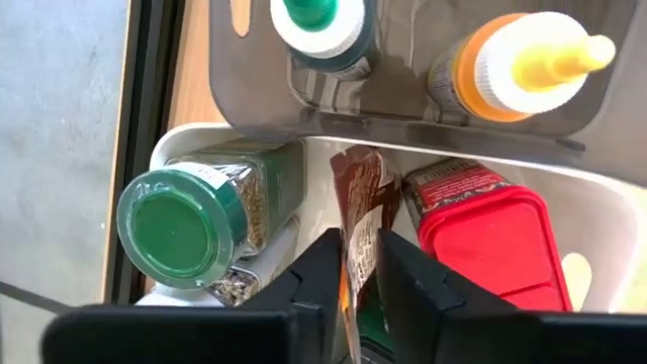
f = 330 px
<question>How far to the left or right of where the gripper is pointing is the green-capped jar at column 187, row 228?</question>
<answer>left 2.2 in</answer>
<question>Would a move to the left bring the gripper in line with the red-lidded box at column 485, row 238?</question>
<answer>nope</answer>
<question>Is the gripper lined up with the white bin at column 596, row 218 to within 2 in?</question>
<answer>nope</answer>
